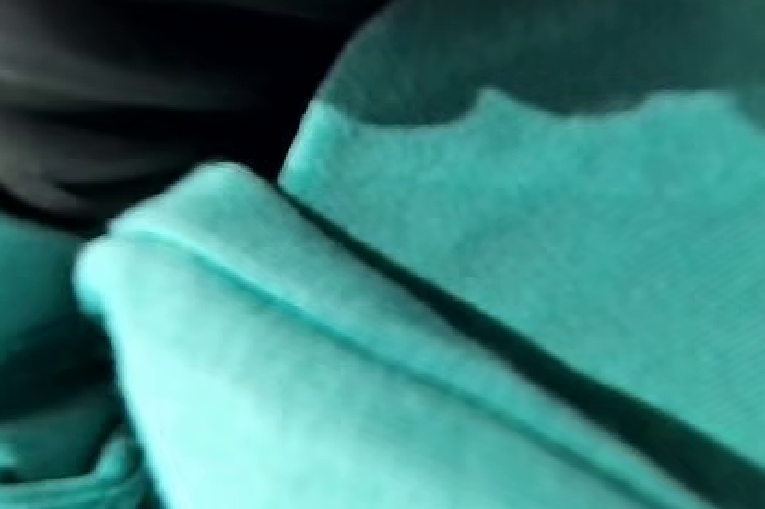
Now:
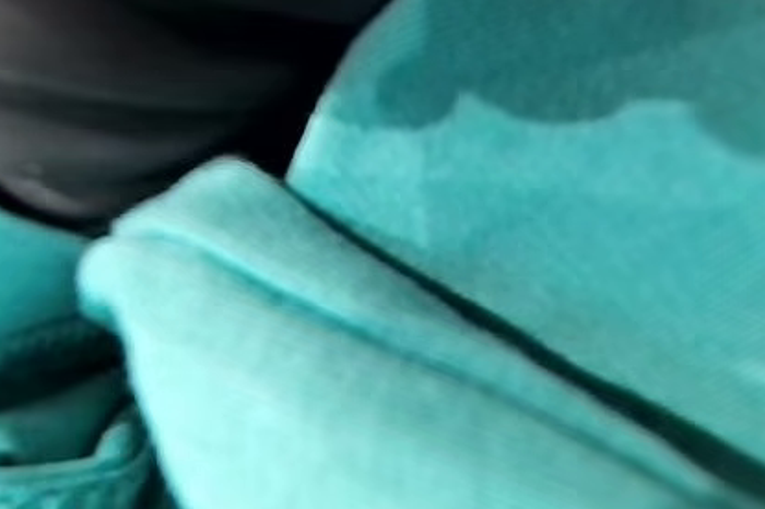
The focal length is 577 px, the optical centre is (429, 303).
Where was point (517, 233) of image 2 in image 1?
moved
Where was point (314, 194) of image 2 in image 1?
moved
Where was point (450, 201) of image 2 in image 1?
moved
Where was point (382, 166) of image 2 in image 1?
moved
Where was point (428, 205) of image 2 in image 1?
moved
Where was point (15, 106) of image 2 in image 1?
on the gripper
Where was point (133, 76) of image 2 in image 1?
on the gripper
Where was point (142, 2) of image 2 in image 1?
on the gripper
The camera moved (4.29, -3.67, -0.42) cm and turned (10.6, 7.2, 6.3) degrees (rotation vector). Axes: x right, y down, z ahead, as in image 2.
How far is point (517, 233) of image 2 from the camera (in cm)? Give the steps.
Same point in image 1: it moved, so can't triangulate
Estimated depth ≈ 5.9 cm
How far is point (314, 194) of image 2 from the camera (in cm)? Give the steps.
Same point in image 1: it moved, so can't triangulate
Estimated depth ≈ 7.0 cm
